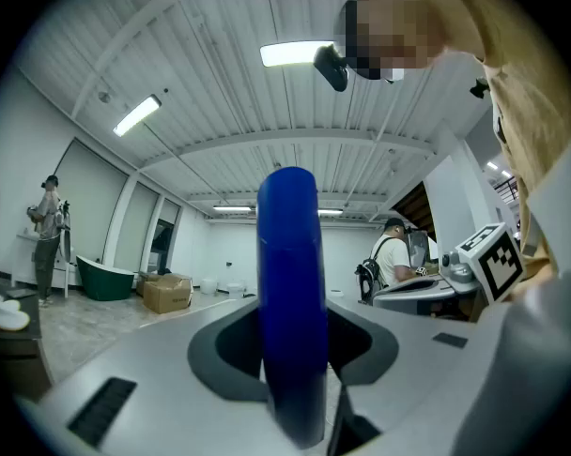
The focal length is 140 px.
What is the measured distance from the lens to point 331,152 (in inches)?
81.22

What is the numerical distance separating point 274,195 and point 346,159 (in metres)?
2.580

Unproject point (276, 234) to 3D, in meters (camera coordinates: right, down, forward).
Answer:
(-0.005, 0.003, 0.078)

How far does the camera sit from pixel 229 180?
120.17 inches

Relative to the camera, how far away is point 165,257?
11.306 ft

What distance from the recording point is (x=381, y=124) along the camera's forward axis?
137.6 centimetres

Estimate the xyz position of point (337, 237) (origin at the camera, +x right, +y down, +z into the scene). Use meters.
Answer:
(1.702, 0.322, 4.430)

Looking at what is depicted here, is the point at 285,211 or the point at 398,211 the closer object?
the point at 285,211

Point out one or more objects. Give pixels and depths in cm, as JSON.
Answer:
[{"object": "blue bottle", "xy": [290, 309], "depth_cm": 7.3}]

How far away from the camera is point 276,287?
0.075 metres

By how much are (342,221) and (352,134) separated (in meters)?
3.053

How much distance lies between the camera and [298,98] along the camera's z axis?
4.190 ft

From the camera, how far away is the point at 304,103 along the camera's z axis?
1.335 meters

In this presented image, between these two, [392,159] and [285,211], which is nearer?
[285,211]

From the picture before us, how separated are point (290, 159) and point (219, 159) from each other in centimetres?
134.3

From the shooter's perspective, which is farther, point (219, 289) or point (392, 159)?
point (219, 289)

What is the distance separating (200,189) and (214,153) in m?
1.634

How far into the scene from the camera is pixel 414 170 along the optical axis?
5.888ft
